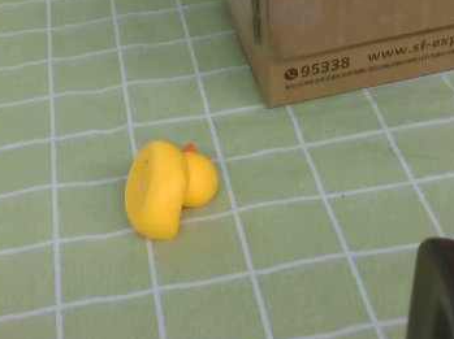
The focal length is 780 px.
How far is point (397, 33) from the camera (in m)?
0.448
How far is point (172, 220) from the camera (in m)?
0.399
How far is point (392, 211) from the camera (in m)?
0.401
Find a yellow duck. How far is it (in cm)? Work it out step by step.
Position in the image: (171, 178)
Edge pixels: (129, 221), (197, 153)
Size in the image = √((197 - 129)² + (221 - 153)²) = 96 px
True size ≈ 5.1 cm
Distance = focal length × true size / size in the image = 780 × 5.1 / 96 = 41.4 cm
